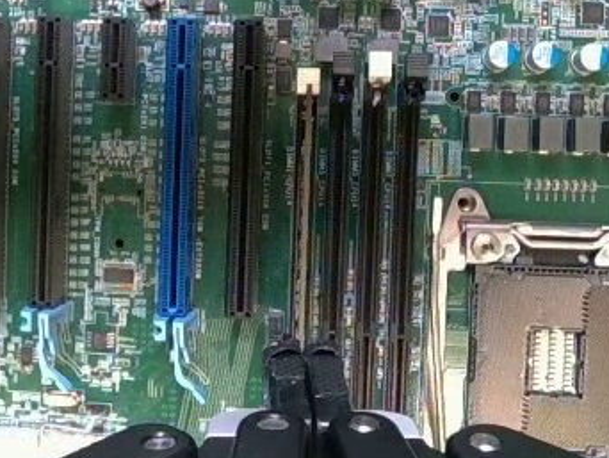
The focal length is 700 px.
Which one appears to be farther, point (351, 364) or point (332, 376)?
point (351, 364)

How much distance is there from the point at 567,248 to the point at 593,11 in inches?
2.84

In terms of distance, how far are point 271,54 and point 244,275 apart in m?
0.07

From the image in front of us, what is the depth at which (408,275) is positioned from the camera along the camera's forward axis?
21.7 centimetres

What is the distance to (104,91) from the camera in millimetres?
206

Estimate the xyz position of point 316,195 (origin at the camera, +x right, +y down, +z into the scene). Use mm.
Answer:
(3, -11, 217)

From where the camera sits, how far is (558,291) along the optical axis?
0.22 metres

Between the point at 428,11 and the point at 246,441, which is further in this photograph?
the point at 428,11

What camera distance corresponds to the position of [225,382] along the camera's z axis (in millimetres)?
224

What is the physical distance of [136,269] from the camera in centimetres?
22.1

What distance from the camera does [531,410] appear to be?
0.22m

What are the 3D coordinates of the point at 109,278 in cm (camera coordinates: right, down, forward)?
(-6.2, 1.6, 22.0)

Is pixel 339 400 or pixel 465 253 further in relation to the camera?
pixel 465 253

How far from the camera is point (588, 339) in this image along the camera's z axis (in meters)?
0.22

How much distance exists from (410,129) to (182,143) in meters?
0.07

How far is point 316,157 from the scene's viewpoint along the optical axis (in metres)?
0.22

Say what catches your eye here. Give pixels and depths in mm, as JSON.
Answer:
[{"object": "ram", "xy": [305, 196], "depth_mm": 215}, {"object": "motherboard", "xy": [105, 182], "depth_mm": 218}, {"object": "empty processor socket", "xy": [560, 348], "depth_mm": 223}]

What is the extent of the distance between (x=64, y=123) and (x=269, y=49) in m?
0.07
